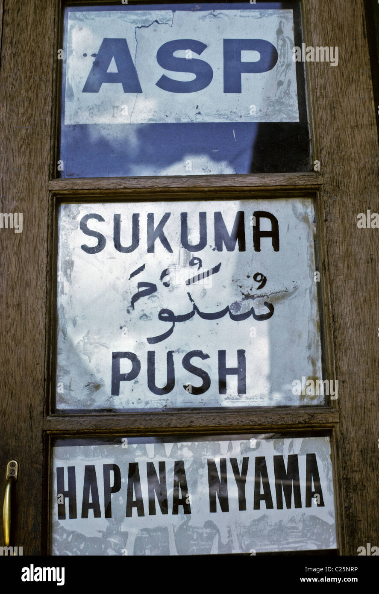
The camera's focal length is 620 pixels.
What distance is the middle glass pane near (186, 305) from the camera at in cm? approx. 100.7 cm
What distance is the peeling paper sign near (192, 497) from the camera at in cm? approx. 95.8 cm
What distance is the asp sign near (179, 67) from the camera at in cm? approx. 106.6 cm
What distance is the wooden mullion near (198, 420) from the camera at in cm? approx. 96.4 cm
